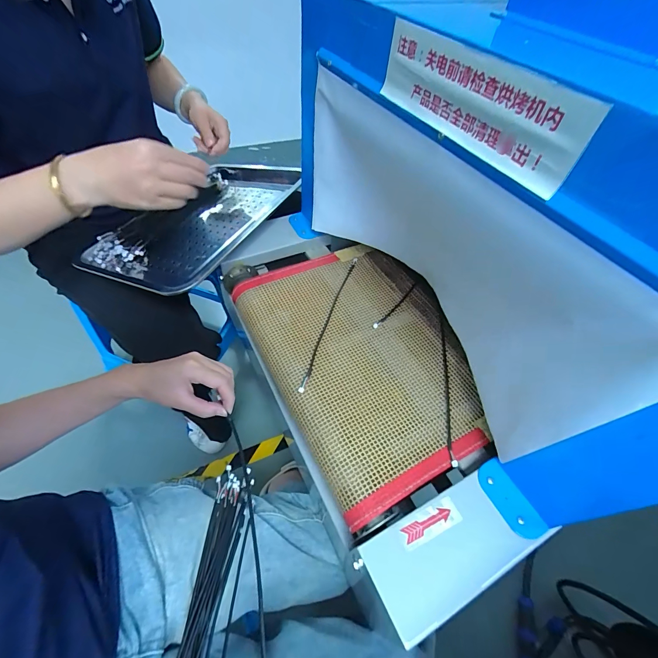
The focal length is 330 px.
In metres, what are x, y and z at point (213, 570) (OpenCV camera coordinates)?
(-0.136, 0.285, 0.396)

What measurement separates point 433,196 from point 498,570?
39.7 centimetres

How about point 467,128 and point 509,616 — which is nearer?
point 467,128

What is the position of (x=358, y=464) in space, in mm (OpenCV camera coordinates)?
(34, 157, 392)

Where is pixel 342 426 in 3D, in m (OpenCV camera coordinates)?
(0.016, 0.122, 0.420)

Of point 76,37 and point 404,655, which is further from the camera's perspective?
point 76,37

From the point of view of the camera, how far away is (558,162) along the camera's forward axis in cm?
22.6

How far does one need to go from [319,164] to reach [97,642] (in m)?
0.639

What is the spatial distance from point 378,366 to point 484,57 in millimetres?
349

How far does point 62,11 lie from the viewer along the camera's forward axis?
48.7 centimetres

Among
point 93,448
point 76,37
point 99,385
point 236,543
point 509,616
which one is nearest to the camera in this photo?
point 99,385

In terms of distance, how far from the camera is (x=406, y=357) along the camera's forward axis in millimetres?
491

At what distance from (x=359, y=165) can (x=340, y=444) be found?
0.387 meters

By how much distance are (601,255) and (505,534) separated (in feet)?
0.956

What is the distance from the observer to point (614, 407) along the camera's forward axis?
0.822 feet

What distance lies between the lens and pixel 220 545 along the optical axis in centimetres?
41.4

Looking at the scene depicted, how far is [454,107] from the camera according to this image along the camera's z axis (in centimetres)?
28.0

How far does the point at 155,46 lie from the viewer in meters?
0.720

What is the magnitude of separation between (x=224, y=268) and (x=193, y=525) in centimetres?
38.4

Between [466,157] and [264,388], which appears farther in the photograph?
[264,388]

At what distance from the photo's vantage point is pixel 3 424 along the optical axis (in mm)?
328

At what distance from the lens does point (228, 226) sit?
2.048 ft

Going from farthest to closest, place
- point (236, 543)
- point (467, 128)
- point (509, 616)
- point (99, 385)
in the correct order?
point (509, 616), point (236, 543), point (99, 385), point (467, 128)
